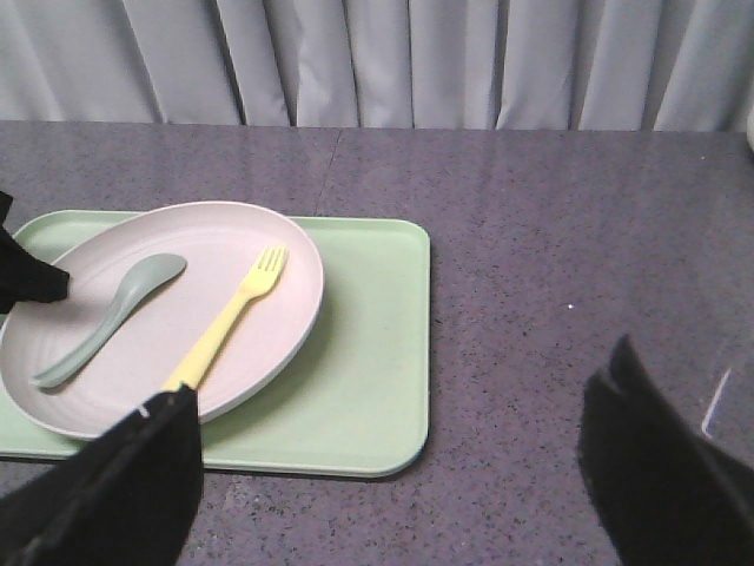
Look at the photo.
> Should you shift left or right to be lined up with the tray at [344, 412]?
left
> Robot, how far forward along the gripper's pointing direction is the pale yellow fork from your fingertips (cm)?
34.0 cm
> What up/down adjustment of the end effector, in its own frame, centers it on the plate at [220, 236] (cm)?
down by 8.1 cm
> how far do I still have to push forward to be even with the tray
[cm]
22.4 cm
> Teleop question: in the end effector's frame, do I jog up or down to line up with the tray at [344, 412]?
down
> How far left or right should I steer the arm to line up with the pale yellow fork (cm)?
left by 9.7 cm
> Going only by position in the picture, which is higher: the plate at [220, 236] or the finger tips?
the plate at [220, 236]
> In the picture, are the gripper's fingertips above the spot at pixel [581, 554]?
yes
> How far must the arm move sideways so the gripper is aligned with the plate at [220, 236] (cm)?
left by 13.9 cm
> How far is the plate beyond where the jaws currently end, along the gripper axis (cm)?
38.8 cm
